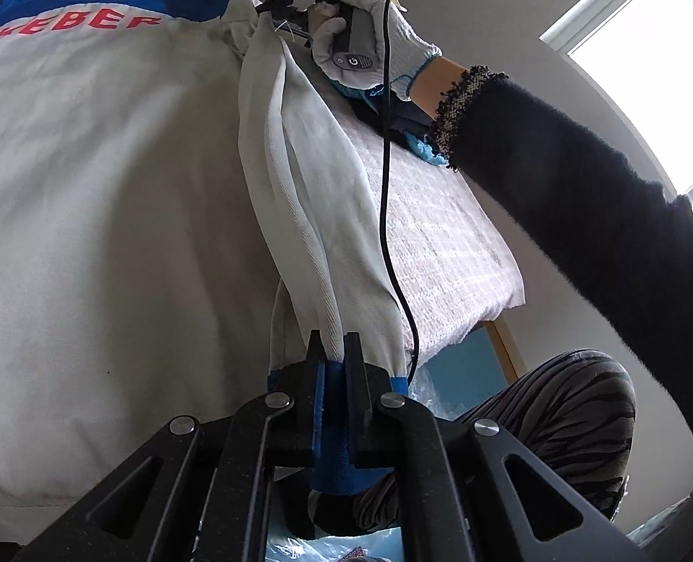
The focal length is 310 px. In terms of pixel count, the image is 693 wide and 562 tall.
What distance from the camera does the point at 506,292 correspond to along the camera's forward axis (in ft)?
1.492

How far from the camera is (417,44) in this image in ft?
0.651

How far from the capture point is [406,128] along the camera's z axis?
0.420 meters

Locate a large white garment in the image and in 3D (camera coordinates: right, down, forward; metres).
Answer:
(82, 227), at (-0.139, -0.026, 0.114)

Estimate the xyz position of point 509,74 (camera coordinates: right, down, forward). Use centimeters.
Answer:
(64.4, -77.8, 85.0)

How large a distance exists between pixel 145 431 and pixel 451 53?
58.34 inches

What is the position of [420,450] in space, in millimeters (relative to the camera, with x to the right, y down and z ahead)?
(17, 39, 60)

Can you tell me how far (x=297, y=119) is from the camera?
0.183 meters

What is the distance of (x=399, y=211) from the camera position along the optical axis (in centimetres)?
33.9

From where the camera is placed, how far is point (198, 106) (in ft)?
0.670

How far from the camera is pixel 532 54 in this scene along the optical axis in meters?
0.754

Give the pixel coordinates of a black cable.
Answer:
(384, 198)

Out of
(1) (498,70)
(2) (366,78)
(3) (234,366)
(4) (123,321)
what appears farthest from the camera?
(1) (498,70)

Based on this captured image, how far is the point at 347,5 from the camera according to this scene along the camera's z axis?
0.691ft

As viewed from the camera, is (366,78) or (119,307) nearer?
(119,307)

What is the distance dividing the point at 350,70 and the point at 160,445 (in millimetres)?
288

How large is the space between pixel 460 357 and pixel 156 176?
34.81 inches

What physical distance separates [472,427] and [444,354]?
791mm

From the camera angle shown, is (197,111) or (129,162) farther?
(197,111)
